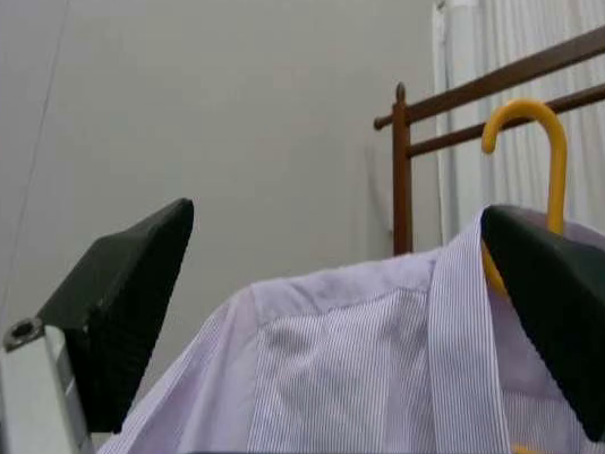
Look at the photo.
- From point (562, 331), how far is point (539, 317)? [centimetres]
= 0.9
- Where along the depth axis is point (540, 292), counting from the camera? [centimetres]
= 9.8
- What's the distance to point (539, 317) from the camera position? [centimetres]
= 9.9
